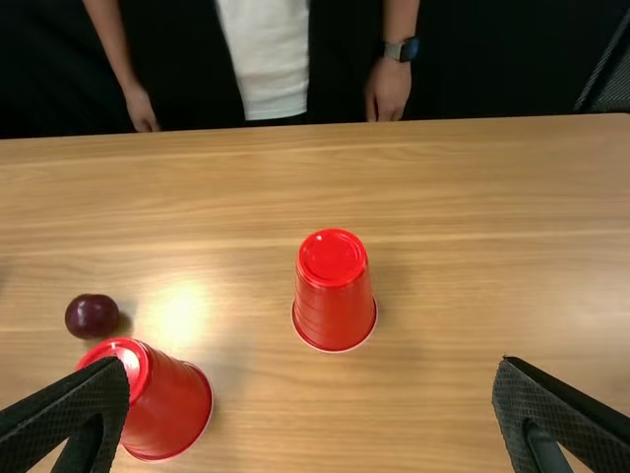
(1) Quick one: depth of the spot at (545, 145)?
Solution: 56.0 cm.
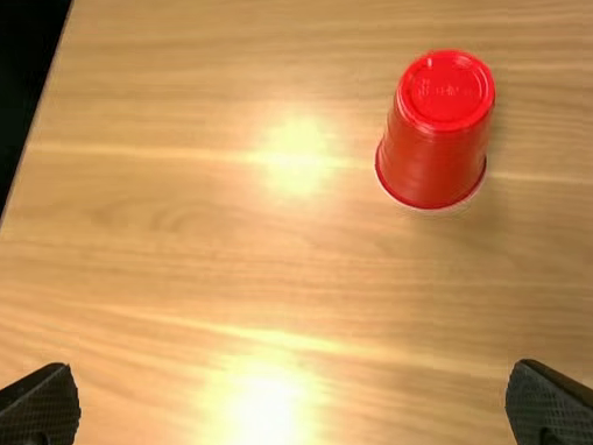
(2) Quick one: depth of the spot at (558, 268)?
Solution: 36.4 cm.
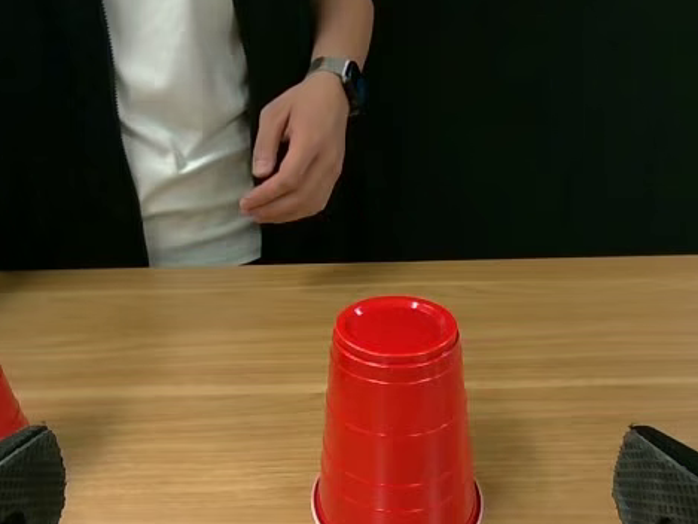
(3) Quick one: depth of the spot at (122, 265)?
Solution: 68.1 cm.
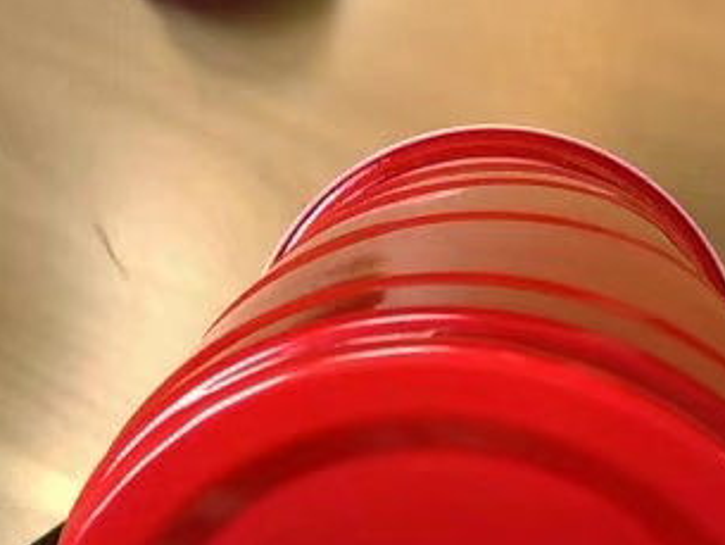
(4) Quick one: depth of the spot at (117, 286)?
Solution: 28.0 cm.
